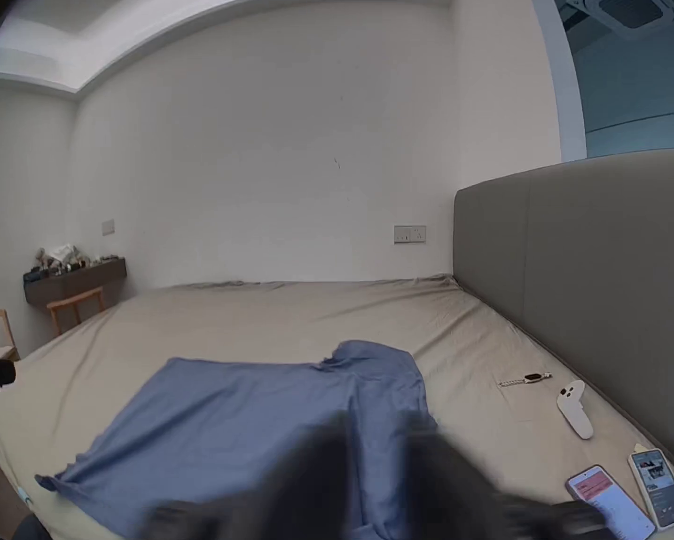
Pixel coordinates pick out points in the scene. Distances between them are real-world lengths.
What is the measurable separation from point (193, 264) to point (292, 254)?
669 millimetres

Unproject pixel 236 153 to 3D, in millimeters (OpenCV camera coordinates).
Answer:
(-603, -685, 1430)

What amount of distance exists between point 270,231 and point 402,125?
0.936m

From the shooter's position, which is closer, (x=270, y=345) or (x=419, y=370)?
(x=419, y=370)

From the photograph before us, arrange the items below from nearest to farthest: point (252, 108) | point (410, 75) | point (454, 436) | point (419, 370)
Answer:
point (454, 436), point (419, 370), point (410, 75), point (252, 108)

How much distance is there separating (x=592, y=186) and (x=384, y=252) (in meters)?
1.130

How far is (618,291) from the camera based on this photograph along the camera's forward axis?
30.2cm

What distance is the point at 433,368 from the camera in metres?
0.553

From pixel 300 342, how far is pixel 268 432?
0.365 metres

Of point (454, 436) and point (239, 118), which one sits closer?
point (454, 436)

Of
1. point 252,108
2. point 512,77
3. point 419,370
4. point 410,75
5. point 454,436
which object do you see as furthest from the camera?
point 252,108

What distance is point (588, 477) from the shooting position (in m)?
0.170

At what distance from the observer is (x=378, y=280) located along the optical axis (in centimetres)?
147.5

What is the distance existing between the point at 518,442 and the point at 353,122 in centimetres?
152.8

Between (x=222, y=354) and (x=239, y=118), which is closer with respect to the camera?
(x=222, y=354)

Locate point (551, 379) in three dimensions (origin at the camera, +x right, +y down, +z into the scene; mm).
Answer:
(466, 236, 420)

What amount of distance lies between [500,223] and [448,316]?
383 mm

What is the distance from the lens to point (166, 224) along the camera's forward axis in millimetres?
1549

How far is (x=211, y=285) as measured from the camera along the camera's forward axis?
154.5 cm

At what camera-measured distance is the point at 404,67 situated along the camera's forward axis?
1.244m

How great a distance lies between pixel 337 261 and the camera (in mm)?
1490

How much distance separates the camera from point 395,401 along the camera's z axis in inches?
17.76

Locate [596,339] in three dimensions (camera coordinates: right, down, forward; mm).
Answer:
(528, 132, 352)
